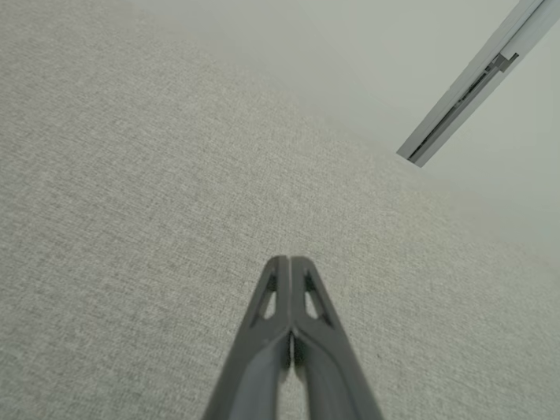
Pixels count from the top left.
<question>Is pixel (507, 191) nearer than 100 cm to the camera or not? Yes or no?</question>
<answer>Yes.</answer>
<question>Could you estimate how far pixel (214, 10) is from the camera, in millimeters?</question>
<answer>725 mm.</answer>
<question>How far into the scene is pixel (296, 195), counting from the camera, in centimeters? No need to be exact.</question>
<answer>26 cm.</answer>
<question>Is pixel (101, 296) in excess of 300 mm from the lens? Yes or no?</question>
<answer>No.</answer>
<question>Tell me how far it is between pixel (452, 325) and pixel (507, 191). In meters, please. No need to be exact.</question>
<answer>0.70 m.</answer>
